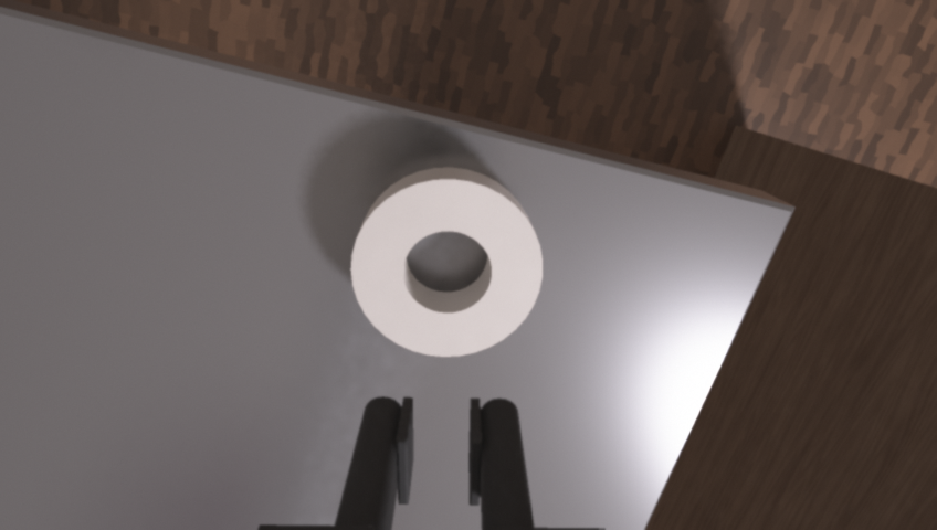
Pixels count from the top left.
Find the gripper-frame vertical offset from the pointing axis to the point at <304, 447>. down 82 mm
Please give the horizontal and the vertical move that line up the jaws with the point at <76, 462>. left 164 mm and down 86 mm
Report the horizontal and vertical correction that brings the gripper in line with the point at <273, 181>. left 64 mm and up 38 mm
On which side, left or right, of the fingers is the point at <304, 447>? left
